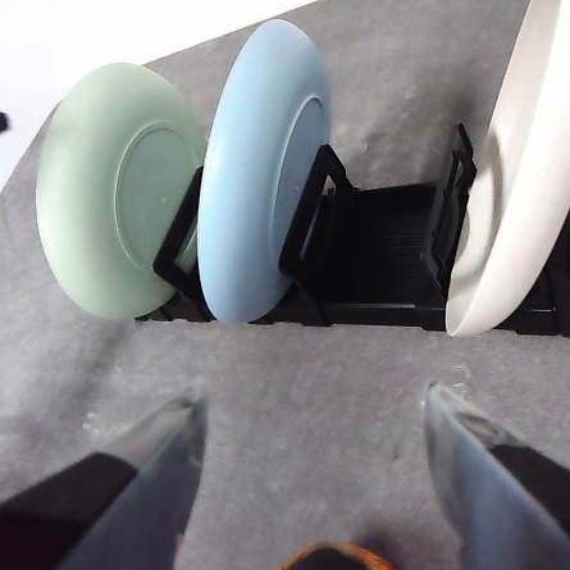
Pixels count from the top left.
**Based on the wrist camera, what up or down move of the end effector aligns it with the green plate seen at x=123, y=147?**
Aligning the fingers with the green plate, as seen in the wrist camera, takes a vertical move of 0.018 metres up.

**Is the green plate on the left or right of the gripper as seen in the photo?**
The green plate lies to the gripper's left.

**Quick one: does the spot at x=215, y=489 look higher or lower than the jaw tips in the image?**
The spot at x=215, y=489 is lower in the image.

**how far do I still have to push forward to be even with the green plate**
Depth-wise, along the approach, the green plate lies in front of the fingers by 0.293 metres.

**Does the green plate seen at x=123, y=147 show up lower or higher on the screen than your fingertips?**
In the camera image, the green plate seen at x=123, y=147 appears higher than the fingertips.

